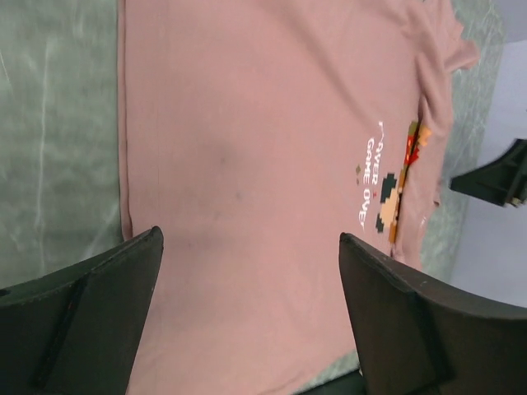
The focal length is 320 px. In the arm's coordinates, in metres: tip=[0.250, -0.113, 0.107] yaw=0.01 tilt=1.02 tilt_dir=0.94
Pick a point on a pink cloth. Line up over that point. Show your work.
Pink cloth: at (269, 111)
Spot straight below the gripper: (158, 211)
Gap right in the picture ≈ 0.099 m
Gap up in the picture ≈ 0.075 m
Picture right, in the arm's axes = (cos(yaw), sin(yaw)) = (cos(0.01), sin(0.01)) = (1.000, 0.010)
Picture up, in the arm's axes = (-sin(yaw), cos(yaw)) = (-0.010, 1.000)
Move = gap right × picture right + gap up × picture up = 0.099 × (1.000, 0.010) + 0.075 × (-0.010, 1.000) = (0.098, 0.076) m
Goal = tip + move = (0.250, -0.113) + (0.098, 0.076) = (0.348, -0.037) m
Length of the move = √(0.098² + 0.076²) = 0.124 m
Lined up before moving (within 0.02 m)? 0.124 ≥ 0.02, so no
